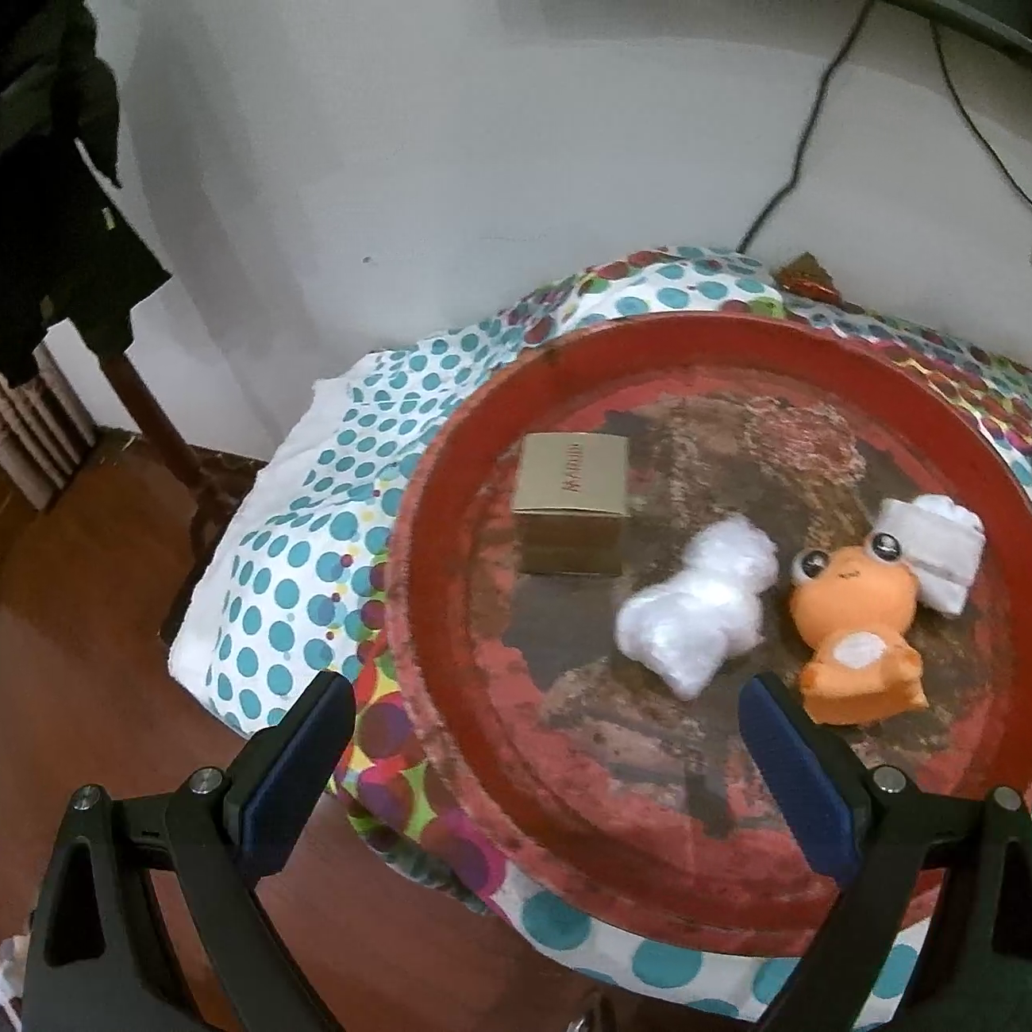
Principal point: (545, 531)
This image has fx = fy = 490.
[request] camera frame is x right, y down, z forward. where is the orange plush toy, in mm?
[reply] (111, 22, 150)
